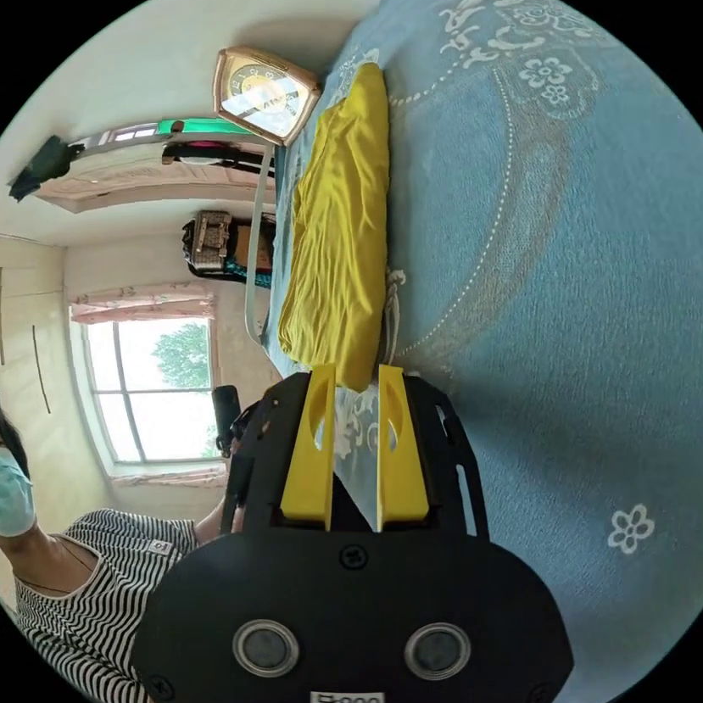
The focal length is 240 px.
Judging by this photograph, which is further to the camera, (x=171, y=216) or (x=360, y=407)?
(x=171, y=216)

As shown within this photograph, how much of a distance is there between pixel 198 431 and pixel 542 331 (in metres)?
4.418

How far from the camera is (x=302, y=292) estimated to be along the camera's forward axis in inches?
15.60

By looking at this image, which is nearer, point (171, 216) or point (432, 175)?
point (432, 175)

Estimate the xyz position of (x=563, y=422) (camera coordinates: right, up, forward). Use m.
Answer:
(0.097, -0.030, 0.079)

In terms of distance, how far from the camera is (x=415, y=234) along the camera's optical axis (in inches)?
7.11

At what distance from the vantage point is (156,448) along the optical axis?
119.02 inches

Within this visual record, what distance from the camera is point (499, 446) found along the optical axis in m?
0.109

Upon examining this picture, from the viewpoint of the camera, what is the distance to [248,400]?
322.8 centimetres

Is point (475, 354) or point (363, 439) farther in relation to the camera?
point (363, 439)

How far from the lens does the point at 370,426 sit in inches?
9.21

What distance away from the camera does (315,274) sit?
1.157ft

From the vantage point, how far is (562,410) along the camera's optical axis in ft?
0.263

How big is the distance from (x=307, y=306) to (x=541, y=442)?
33.6cm

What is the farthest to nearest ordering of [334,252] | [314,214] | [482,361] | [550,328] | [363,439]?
[314,214] > [334,252] > [363,439] > [482,361] > [550,328]

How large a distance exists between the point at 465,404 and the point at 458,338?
4.2cm

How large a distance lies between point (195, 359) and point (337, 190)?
363.1cm

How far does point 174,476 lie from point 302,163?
4.568 metres

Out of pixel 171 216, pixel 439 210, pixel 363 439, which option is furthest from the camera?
pixel 171 216

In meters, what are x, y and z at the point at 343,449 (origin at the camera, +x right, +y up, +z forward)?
(-0.011, -0.125, 0.287)

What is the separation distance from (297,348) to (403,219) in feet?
0.891

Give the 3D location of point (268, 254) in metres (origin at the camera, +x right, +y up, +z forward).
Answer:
(-0.889, 1.047, 2.370)

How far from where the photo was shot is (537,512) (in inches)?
3.11
